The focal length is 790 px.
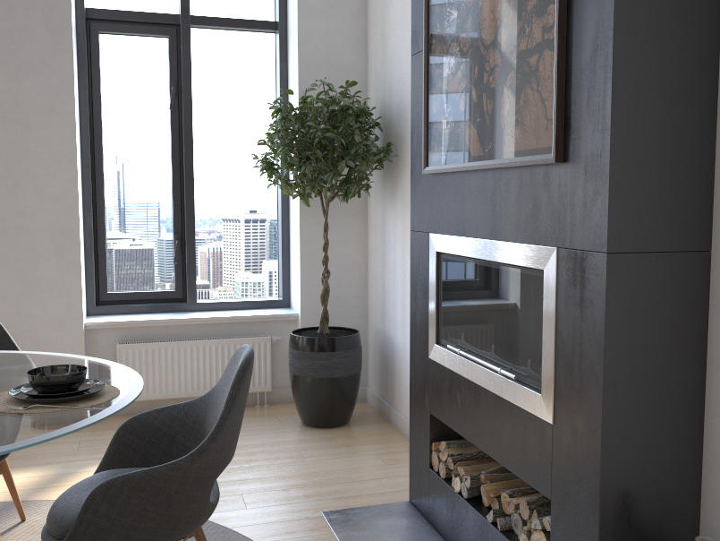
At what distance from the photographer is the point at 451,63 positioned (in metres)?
2.89

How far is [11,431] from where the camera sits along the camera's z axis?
1.97m

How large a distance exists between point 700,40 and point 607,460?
111cm

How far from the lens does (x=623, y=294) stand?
2.00m

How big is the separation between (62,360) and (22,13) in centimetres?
259

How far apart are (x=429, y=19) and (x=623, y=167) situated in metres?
1.38

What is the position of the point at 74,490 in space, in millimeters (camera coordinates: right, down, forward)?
(-848, 654, 2394)

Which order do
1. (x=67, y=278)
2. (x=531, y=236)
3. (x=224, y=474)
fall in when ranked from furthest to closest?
1. (x=67, y=278)
2. (x=224, y=474)
3. (x=531, y=236)

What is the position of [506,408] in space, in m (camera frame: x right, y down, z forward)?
(0.48, 0.45, 2.55)

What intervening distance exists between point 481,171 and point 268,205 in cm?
296

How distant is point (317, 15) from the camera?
4.98 m

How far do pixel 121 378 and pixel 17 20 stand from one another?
2887 millimetres

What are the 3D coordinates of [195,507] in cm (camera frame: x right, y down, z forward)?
(-45, 65, 219)

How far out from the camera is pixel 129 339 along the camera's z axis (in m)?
4.99

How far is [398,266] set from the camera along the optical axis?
4.59m

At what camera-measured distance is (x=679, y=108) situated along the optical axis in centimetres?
200

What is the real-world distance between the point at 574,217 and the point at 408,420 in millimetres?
2560

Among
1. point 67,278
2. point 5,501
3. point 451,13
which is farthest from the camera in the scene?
point 67,278

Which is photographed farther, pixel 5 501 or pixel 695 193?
pixel 5 501

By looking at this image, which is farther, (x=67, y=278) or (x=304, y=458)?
(x=67, y=278)

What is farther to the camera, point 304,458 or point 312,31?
point 312,31

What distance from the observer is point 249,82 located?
5362 millimetres

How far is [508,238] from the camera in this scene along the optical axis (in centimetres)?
251
